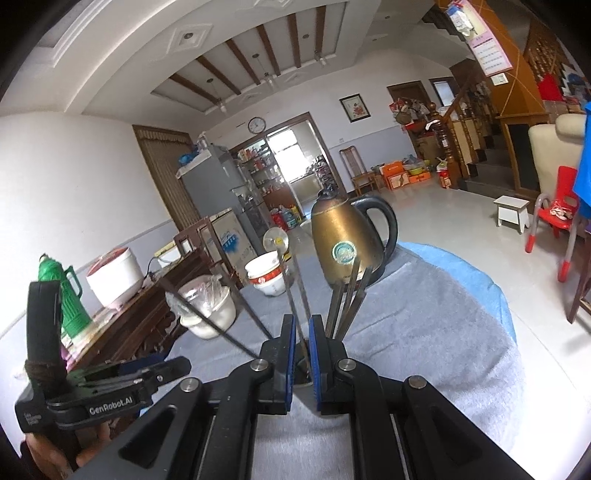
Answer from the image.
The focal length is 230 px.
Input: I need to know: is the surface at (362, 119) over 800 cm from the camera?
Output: No
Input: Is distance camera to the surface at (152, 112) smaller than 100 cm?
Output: No
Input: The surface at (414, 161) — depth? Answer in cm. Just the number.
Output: 374
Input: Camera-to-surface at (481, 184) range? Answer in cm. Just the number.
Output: 187
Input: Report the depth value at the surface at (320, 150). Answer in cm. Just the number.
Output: 430
